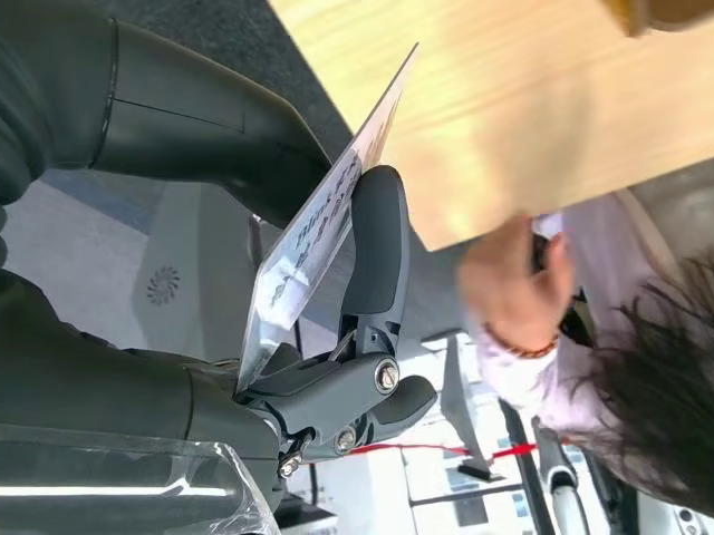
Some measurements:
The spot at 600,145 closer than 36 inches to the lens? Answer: Yep
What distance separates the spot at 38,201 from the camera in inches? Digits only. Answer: 57.3
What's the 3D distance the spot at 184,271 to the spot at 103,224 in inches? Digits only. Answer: 31.0
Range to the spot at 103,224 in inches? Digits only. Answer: 63.7
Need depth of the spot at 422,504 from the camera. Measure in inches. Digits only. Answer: 199.5
